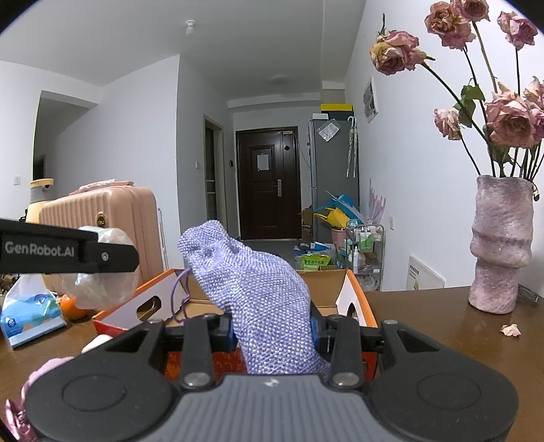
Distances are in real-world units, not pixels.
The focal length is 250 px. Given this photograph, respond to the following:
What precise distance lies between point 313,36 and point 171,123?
1857 millimetres

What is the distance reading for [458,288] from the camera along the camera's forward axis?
0.44 meters

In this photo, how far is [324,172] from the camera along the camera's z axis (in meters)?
2.75

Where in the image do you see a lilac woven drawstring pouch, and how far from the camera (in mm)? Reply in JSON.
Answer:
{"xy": [258, 289], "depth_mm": 113}

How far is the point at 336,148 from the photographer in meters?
2.67

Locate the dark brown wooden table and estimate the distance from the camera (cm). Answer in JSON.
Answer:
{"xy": [453, 323], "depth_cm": 31.8}

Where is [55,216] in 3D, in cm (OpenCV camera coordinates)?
(-46.6, -6.3, 39.1)

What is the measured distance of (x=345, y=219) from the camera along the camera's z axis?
95.18 inches

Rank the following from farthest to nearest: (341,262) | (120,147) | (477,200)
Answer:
(120,147), (341,262), (477,200)

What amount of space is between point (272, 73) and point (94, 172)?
2.85 metres

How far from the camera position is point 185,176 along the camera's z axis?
274.0 cm

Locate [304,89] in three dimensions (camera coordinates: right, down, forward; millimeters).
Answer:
(525, -2613, 3653)

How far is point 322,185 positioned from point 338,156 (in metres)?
0.39

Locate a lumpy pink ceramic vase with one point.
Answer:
(500, 252)

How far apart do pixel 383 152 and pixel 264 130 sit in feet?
10.42

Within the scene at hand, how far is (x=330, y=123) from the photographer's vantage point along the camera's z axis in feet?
8.56

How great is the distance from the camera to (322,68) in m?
2.65

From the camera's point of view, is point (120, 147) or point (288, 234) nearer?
point (120, 147)

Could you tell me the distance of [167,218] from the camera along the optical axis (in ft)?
8.69

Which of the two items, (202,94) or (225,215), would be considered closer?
(202,94)
